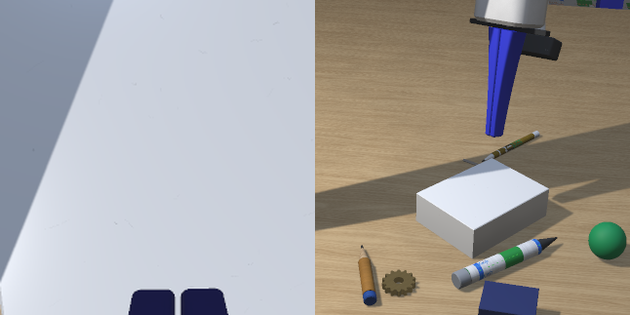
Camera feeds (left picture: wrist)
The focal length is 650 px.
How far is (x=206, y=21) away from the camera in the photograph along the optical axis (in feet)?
0.473

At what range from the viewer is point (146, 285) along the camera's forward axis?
0.586ft

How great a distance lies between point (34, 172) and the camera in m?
0.158

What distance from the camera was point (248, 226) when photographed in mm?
173

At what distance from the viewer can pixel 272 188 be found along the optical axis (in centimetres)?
16.8

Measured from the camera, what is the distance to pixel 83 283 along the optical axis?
0.176 m
